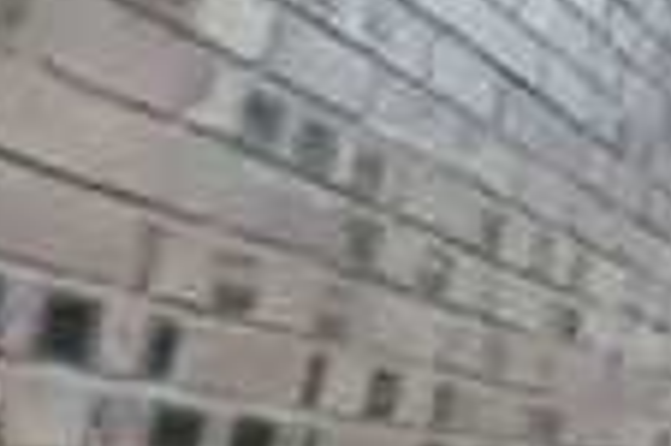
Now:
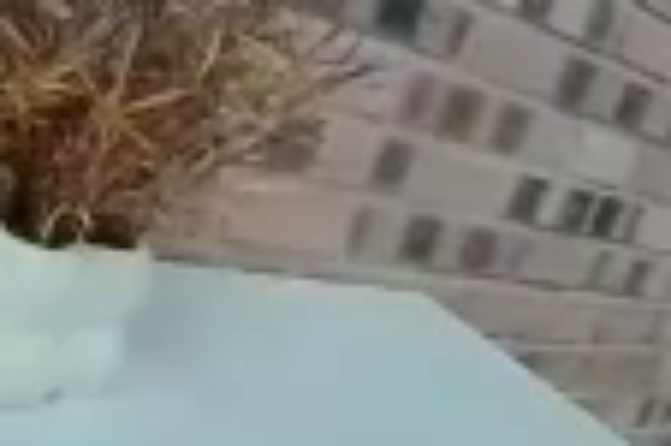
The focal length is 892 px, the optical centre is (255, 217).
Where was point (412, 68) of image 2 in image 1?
out of view
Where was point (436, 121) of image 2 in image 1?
out of view
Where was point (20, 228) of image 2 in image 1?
out of view
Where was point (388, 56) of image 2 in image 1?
out of view
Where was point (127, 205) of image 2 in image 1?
out of view
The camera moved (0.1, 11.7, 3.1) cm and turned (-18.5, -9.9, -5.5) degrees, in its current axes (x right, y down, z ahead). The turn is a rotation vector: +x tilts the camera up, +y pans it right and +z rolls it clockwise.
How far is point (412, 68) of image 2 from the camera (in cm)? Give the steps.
Match in image 1: out of view, so can't triangulate
Estimated depth ≈ 70.8 cm
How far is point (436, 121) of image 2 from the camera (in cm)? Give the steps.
Match in image 1: out of view, so can't triangulate
Estimated depth ≈ 74.3 cm
